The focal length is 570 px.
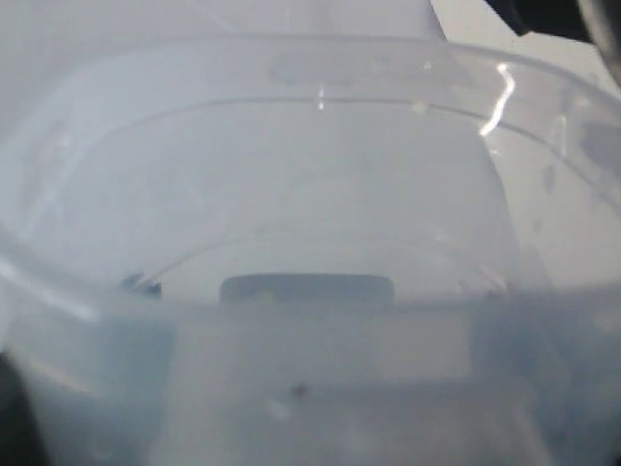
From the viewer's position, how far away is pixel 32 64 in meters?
0.573

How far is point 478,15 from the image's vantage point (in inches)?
17.70

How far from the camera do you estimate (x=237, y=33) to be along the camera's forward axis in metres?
0.574

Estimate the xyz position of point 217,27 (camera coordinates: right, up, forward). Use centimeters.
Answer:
(-9.5, 21.0, 58.1)

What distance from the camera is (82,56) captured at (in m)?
0.569

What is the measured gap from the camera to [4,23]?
1.979ft

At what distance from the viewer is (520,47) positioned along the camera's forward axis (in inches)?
15.16

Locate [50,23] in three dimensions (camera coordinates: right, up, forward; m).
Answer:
(-0.269, 0.217, 0.599)

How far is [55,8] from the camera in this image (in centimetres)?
60.9

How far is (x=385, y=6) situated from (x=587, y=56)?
30.9cm

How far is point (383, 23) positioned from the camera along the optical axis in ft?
1.855
